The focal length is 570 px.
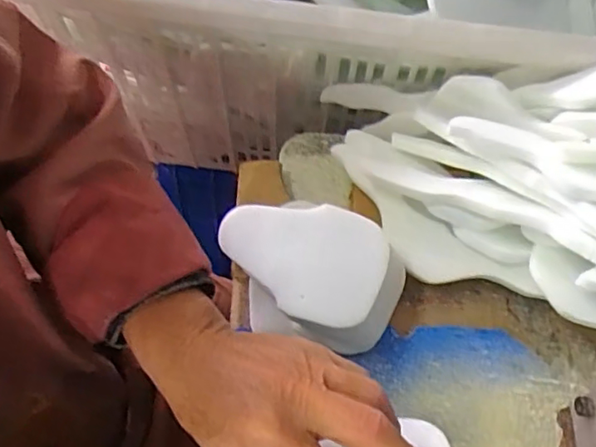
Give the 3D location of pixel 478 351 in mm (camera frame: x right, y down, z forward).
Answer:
(161, 114, 509)

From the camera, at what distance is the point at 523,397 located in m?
0.492

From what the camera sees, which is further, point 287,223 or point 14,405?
point 287,223

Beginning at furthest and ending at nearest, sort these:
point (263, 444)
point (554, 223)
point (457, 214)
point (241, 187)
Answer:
point (241, 187) → point (457, 214) → point (554, 223) → point (263, 444)

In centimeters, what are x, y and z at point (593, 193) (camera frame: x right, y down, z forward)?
(23.4, -2.4, 45.1)

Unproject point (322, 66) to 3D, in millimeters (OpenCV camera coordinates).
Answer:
(27, -179, 649)

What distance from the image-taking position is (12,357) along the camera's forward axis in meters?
0.365

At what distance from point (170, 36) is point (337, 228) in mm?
308

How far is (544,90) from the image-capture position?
0.546 m

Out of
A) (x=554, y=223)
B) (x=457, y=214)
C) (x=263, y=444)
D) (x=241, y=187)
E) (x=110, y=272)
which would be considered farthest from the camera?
(x=241, y=187)

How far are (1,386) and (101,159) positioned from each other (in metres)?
0.158

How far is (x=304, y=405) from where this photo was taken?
0.294 m

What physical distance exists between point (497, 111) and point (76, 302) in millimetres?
412

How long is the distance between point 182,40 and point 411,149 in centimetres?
28.2

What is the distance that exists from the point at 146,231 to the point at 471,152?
31.0 centimetres

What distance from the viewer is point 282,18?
0.534m

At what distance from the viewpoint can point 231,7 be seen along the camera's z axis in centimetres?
53.2

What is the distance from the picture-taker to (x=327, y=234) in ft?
1.574

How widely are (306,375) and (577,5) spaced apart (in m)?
0.577

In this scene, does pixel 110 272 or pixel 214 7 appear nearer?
pixel 110 272

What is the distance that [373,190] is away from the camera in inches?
21.75

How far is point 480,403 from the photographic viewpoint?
19.26 inches

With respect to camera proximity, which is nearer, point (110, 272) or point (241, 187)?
point (110, 272)
